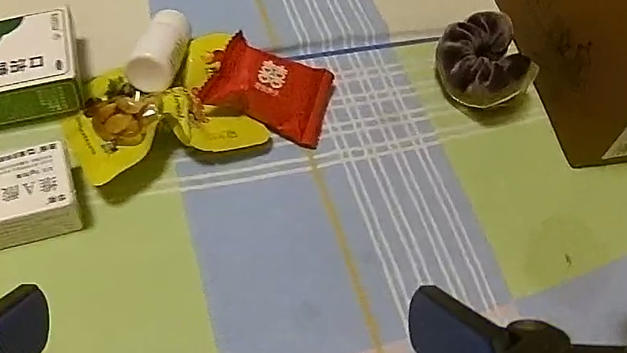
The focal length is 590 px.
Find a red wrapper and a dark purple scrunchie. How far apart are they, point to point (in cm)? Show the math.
Red wrapper: at (285, 94), depth ≈ 31.2 cm
Dark purple scrunchie: at (474, 62), depth ≈ 31.5 cm
Difference in the image plane ≈ 11.2 cm
Depth difference = 31.5 - 31.2 = 0.3 cm
Distance = sqrt(difference in the image plane^2 + depth difference^2) = sqrt(11.2^2 + 0.3^2) = 11.2 cm
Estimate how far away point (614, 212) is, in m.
0.294
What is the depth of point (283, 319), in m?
0.262
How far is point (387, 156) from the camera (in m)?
0.314
